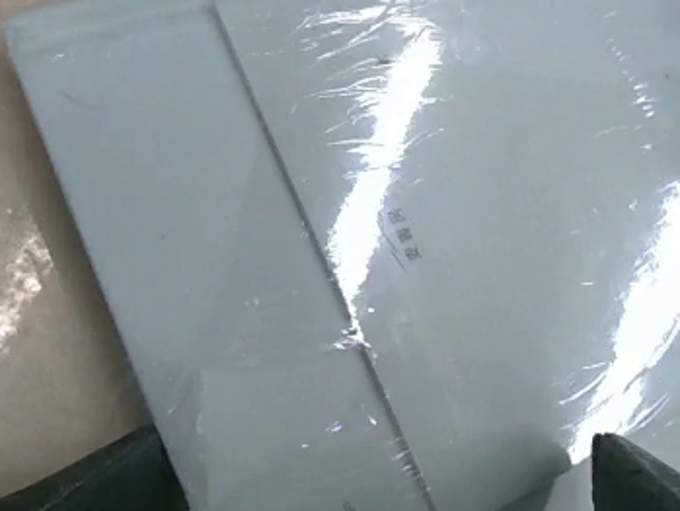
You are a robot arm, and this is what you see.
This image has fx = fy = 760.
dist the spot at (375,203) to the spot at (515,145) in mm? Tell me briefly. 34 mm
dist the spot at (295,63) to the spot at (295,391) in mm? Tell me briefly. 65 mm
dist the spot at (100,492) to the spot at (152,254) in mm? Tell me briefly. 45 mm
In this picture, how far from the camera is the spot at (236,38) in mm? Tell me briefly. Approximately 155 mm.
